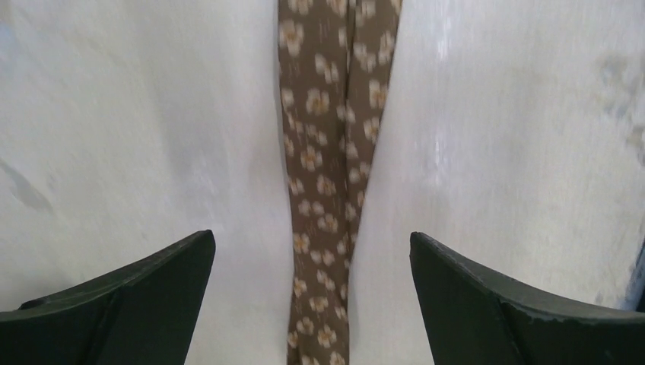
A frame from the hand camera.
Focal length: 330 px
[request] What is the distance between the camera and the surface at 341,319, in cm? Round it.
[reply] It's about 21 cm away.
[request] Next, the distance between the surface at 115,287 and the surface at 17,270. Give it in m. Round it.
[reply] approx 0.18 m
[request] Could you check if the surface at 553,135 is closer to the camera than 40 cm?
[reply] Yes
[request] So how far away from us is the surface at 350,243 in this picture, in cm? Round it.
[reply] It's 20 cm away.
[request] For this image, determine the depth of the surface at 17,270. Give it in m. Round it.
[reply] It's 0.20 m away.
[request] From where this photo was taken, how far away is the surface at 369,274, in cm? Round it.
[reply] Maybe 21 cm.
